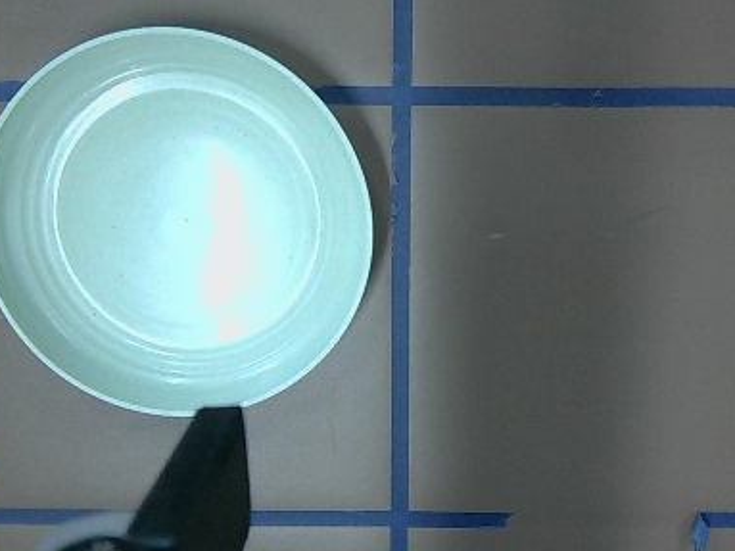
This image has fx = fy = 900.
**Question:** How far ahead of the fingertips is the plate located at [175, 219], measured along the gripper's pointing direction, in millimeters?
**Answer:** 303 mm

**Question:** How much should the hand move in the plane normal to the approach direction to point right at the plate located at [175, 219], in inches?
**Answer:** Left: 6.3 in, down: 1.2 in

